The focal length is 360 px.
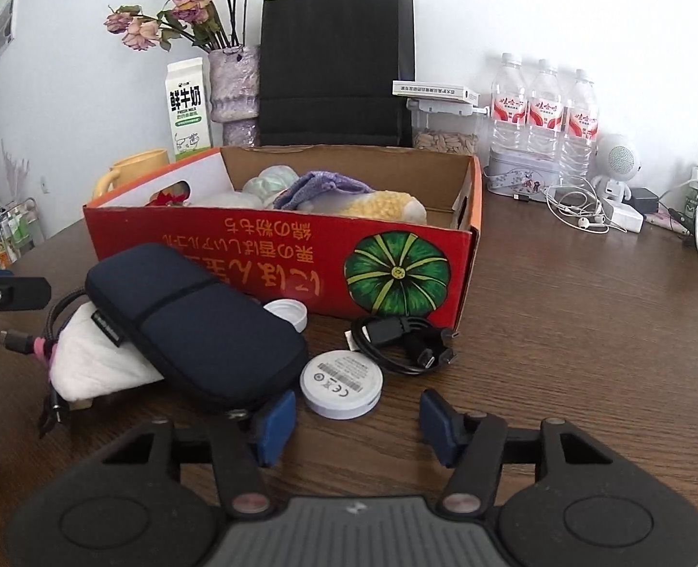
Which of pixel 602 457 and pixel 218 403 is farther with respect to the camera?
pixel 218 403

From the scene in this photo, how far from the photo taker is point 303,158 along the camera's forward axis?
409mm

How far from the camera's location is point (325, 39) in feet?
1.56

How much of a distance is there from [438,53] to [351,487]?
0.64 m

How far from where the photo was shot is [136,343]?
14.9 cm

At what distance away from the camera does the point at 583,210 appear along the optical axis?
0.42 m

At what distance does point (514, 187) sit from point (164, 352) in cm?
47.8

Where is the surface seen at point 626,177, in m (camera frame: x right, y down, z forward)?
(0.447, -0.185, 0.437)

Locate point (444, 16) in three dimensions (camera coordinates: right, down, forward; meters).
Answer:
(0.158, -0.464, 0.475)

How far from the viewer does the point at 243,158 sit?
43.4 centimetres

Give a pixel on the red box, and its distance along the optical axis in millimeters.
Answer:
[280,259], 213 millimeters

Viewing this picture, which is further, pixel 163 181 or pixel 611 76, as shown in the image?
pixel 611 76

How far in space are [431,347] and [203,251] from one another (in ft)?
0.52

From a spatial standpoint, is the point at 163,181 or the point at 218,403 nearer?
the point at 218,403

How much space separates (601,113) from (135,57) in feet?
3.56

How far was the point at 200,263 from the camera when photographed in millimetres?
238

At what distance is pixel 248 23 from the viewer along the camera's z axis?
0.57 meters

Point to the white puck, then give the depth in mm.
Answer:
(342, 383), 166 mm

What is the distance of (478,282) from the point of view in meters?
0.27
